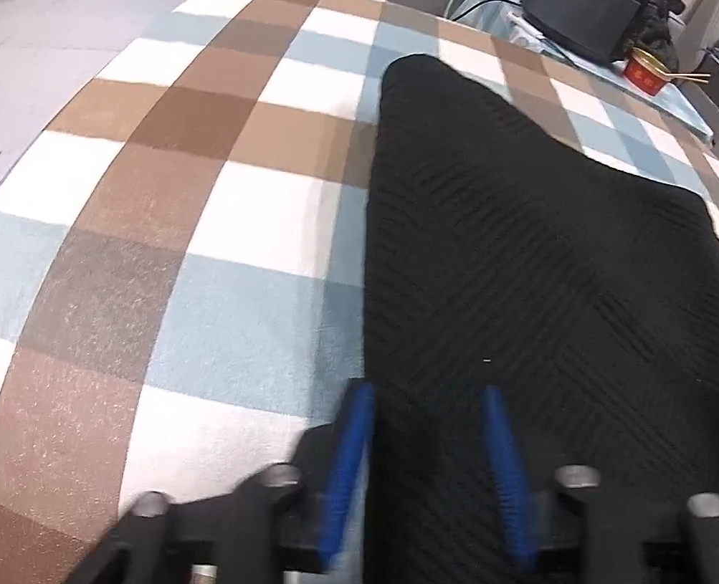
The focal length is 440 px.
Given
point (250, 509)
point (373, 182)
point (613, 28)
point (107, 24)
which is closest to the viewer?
point (250, 509)

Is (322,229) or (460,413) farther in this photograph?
(322,229)

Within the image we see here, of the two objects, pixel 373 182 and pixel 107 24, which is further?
pixel 107 24

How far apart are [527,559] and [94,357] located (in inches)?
7.18

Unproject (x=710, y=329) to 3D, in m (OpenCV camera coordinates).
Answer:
(0.221, 0.026, 0.219)

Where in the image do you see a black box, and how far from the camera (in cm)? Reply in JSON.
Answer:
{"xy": [583, 7], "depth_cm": 75.3}

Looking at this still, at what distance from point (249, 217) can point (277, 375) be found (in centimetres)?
9.1

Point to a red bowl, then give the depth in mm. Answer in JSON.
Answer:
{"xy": [643, 74], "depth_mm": 871}

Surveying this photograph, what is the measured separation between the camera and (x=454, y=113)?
255 millimetres

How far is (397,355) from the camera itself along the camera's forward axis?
16.1 centimetres

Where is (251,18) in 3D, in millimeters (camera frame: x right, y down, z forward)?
(-117, -270, 377)

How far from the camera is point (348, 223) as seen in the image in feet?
0.807

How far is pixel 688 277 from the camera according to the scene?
0.244m

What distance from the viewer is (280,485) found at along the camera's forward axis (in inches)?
3.00

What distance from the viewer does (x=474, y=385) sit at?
16.1 centimetres

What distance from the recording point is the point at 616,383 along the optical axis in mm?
185

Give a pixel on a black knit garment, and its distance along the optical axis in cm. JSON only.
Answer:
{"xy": [548, 273], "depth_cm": 20.6}

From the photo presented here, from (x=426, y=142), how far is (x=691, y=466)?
226 millimetres

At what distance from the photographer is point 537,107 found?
403mm

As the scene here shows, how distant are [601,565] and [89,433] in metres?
0.181
